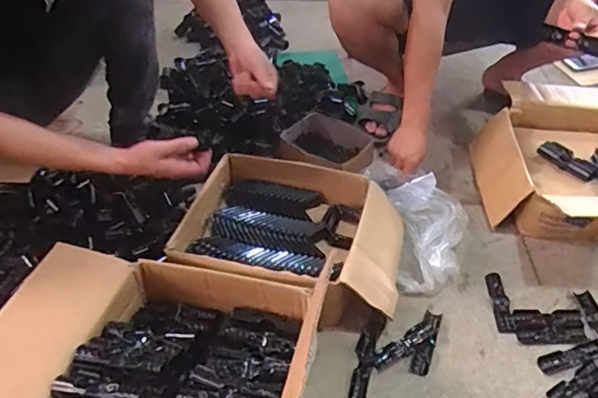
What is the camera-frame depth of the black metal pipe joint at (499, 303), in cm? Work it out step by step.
Edge pixels: (492, 272), (508, 334)
Actual span parallel to the image plane ≈ 12.3 cm
Span in pixels = √((508 − 492)² + (334 − 272)²) = 64 px
Focal length ≈ 520 px
Depth = focal length × actual span ÷ span in pixels = 520 × 12.3 ÷ 64 = 99.9 cm
